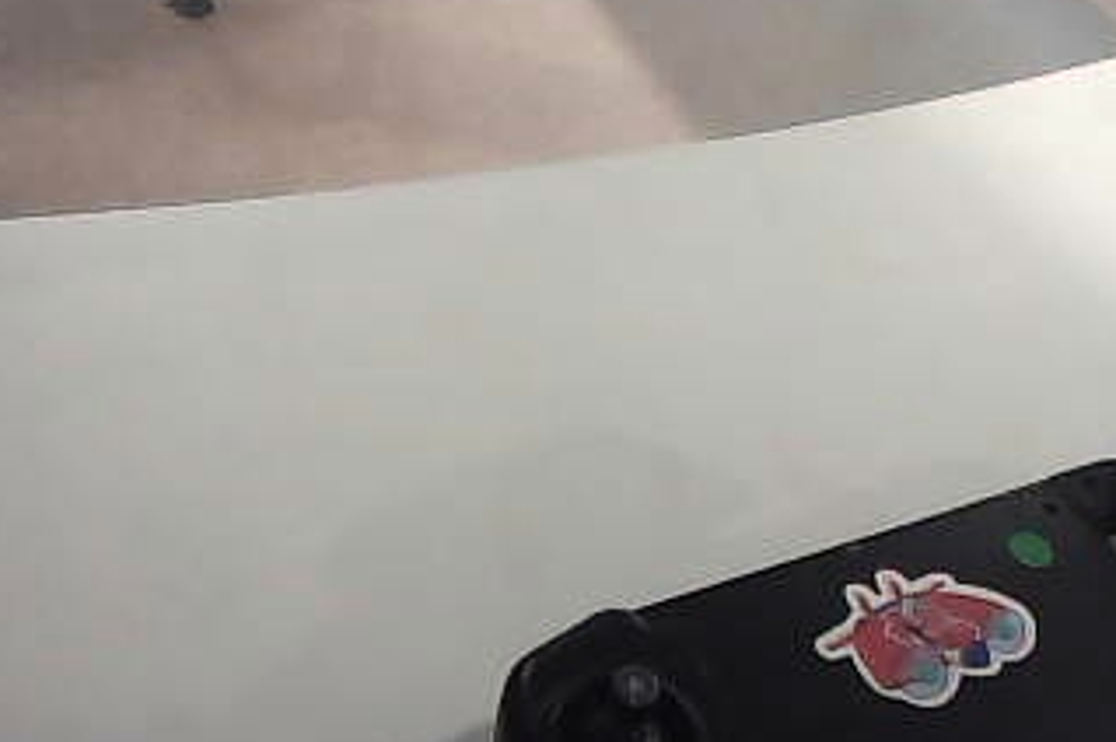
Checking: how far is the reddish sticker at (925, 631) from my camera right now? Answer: I'd estimate 35.1 cm.
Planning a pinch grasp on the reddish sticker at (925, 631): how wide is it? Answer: It's about 3.5 cm across.
